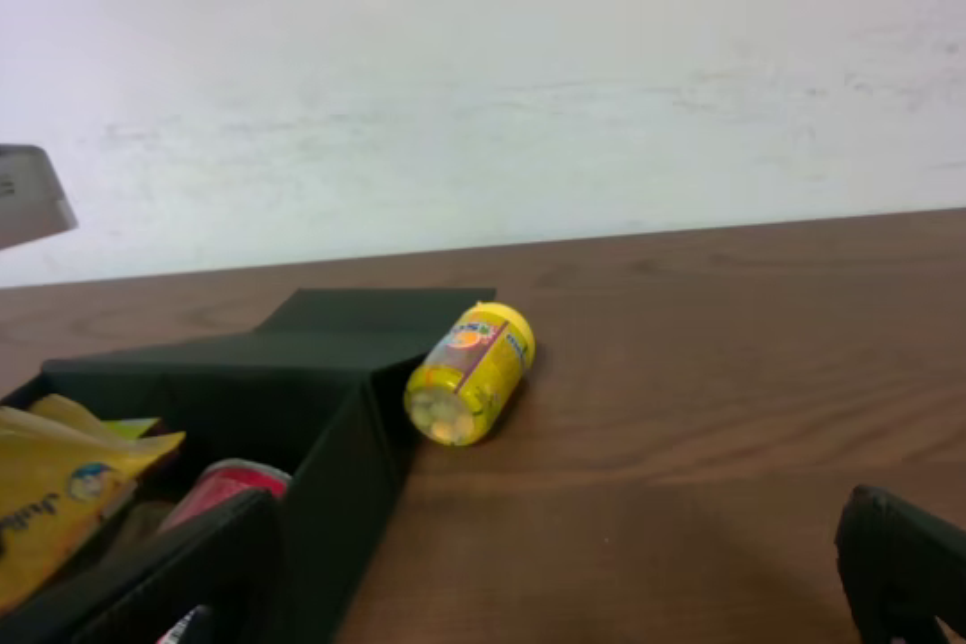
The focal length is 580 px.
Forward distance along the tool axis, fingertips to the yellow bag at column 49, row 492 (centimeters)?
10.1
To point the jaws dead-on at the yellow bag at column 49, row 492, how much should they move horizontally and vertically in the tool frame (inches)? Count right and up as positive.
-7.7, -3.2
